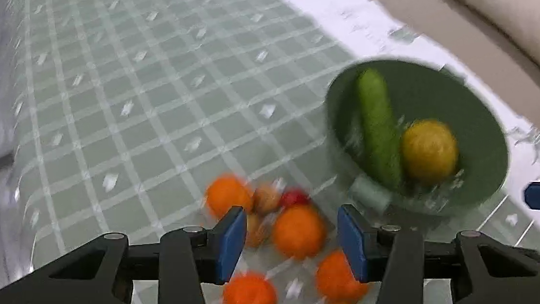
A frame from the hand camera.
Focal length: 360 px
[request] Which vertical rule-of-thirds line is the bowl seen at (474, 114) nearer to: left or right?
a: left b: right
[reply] b: right
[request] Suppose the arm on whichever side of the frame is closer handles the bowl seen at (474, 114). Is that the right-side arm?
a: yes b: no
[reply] a: yes
